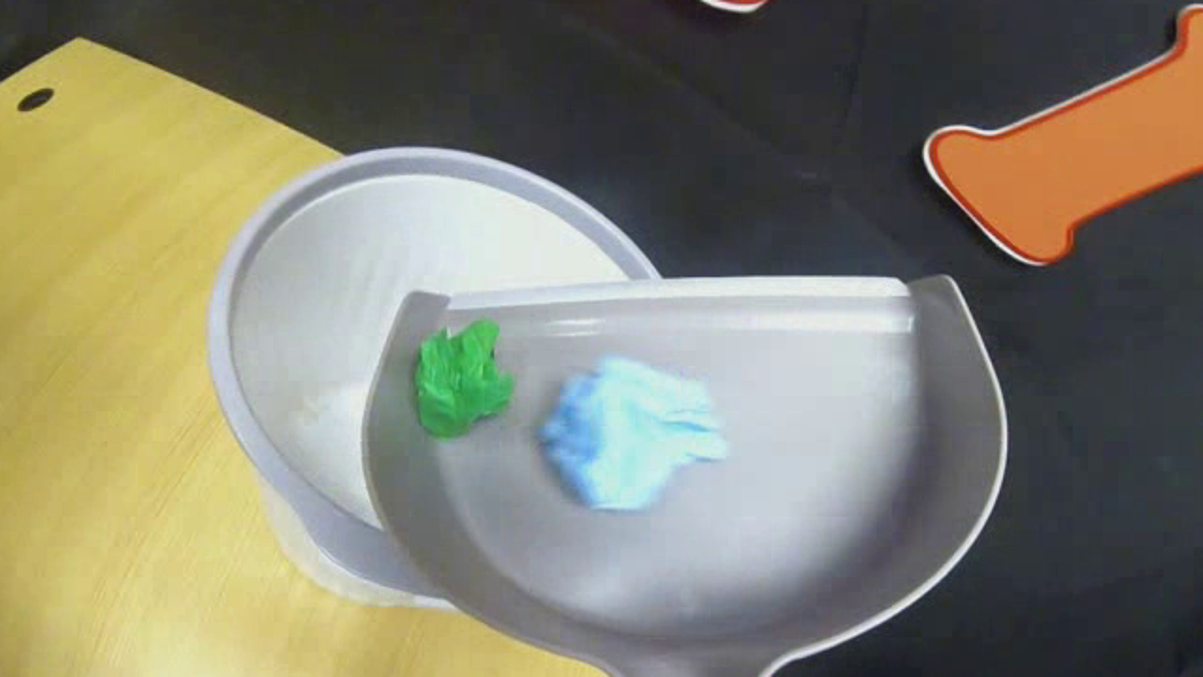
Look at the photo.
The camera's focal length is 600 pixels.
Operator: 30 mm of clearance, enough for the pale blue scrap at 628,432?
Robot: no
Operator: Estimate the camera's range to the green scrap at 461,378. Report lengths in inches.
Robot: Estimated at 6 in.
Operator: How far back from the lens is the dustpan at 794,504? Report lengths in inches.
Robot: Roughly 6 in from the viewpoint.
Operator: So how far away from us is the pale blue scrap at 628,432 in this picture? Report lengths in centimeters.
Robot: 16 cm or so.
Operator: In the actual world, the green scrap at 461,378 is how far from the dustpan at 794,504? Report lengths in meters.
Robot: Looks like 0.10 m.
